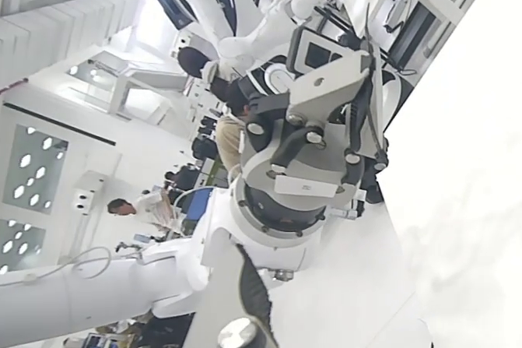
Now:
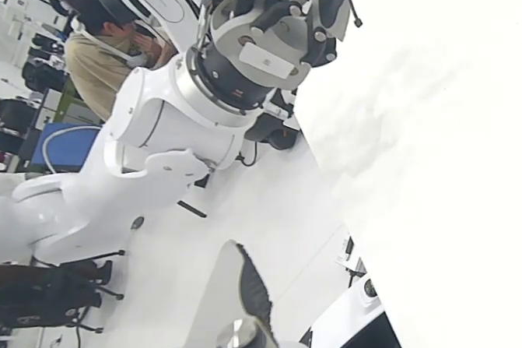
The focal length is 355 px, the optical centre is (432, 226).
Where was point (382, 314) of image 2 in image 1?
out of view
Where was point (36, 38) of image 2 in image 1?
[204, 119]
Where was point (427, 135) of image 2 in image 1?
[512, 214]
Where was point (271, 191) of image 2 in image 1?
[365, 242]
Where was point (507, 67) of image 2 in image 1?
out of view
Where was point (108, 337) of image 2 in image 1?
out of view
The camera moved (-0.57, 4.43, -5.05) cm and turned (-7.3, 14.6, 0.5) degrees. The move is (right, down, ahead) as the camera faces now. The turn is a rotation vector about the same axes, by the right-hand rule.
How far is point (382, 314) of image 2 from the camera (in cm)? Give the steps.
Match in image 1: out of view, so can't triangulate
Estimated depth: about 82.8 cm
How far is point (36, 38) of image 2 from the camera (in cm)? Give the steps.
Match in image 1: (204, 119)
Lens distortion: too large to triangulate
Estimated depth: about 289.6 cm
